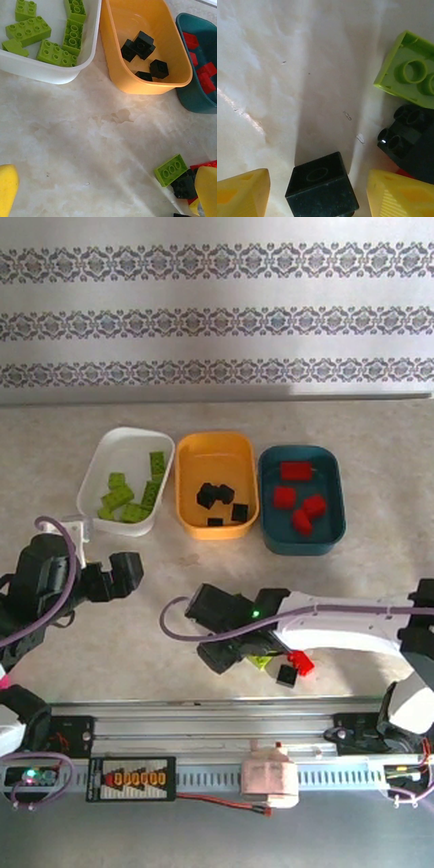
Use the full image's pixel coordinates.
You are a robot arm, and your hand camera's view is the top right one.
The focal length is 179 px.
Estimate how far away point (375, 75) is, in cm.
10.7
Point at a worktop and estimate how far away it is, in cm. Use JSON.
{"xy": [240, 68], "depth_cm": 10.7}
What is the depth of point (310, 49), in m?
0.11
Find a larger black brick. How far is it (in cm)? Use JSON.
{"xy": [427, 140], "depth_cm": 8.0}
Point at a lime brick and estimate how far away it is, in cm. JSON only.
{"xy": [425, 77], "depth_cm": 9.8}
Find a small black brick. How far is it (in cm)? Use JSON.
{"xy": [321, 191], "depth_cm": 7.9}
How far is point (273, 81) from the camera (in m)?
0.11
